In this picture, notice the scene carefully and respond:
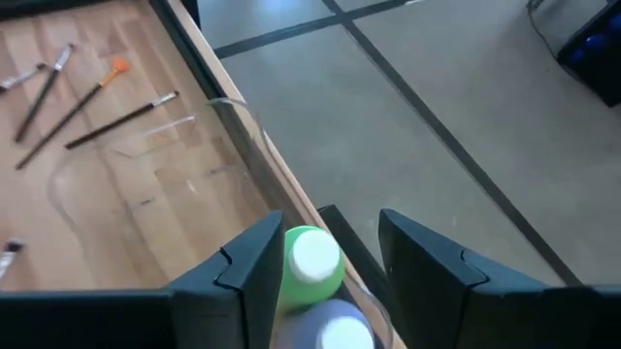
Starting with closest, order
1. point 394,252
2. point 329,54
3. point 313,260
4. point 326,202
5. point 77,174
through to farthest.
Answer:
1. point 394,252
2. point 313,260
3. point 77,174
4. point 326,202
5. point 329,54

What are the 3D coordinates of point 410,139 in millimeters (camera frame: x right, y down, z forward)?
(499, -157, 1522)

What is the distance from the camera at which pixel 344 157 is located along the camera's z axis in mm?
1410

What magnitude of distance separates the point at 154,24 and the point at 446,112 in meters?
1.522

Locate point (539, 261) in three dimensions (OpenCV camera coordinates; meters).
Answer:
(1.006, 0.391, 1.352)

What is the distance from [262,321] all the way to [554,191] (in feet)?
6.265

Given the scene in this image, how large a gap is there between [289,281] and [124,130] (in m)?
0.299

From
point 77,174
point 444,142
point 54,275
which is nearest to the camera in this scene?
point 54,275

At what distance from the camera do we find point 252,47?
5.276ft

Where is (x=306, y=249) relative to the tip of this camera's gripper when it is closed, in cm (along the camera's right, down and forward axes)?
(-1.2, 2.6, 6.8)

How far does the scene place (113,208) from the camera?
328 mm

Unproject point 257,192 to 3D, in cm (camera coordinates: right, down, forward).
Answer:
(-5.8, 2.4, 36.4)

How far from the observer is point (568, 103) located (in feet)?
6.026

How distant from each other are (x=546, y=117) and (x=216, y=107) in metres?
2.007

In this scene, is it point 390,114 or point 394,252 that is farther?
point 390,114

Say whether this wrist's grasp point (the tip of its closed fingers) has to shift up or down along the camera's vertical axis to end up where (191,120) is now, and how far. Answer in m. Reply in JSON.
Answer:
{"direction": "up", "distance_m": 0.082}

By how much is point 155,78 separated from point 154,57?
36mm

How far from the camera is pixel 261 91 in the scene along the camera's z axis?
58.62 inches

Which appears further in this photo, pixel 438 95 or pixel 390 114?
pixel 438 95

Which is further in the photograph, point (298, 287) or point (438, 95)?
point (438, 95)

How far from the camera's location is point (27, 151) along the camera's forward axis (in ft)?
1.110

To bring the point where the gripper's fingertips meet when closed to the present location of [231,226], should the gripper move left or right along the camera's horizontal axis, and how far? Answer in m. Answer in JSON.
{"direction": "left", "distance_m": 0.094}

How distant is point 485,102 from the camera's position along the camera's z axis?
1.724 metres

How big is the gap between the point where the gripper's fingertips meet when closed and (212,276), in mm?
56

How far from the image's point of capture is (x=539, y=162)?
1.601 meters

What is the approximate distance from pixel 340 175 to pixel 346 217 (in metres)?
0.188

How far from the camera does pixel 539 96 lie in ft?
5.973
